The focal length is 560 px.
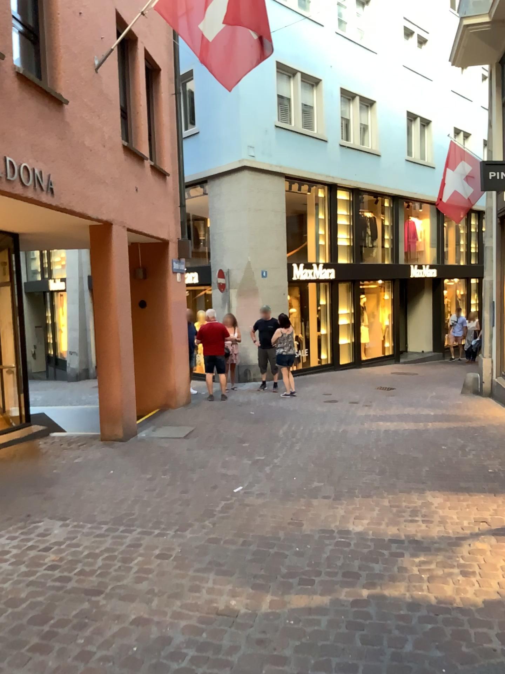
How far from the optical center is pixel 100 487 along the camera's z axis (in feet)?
15.1

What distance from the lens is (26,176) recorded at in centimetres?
466

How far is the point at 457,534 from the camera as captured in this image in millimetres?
3516

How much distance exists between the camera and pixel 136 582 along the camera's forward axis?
2.88 m

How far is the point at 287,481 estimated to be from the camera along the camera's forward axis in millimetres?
4836

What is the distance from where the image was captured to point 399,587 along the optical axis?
9.25 ft

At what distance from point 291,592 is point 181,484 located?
6.95 feet

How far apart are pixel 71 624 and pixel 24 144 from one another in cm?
372

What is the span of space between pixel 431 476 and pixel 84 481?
116 inches

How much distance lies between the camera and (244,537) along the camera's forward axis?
356 centimetres

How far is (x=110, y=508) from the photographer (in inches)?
161

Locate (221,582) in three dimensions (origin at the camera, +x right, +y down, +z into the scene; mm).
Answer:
(-158, 1304, 2908)

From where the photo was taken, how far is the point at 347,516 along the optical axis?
3.94 meters

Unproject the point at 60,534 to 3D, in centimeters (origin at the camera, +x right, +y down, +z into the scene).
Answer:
(-119, 128, 352)

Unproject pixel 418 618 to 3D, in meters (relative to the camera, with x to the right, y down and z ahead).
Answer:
(0.74, 1.29, 2.50)
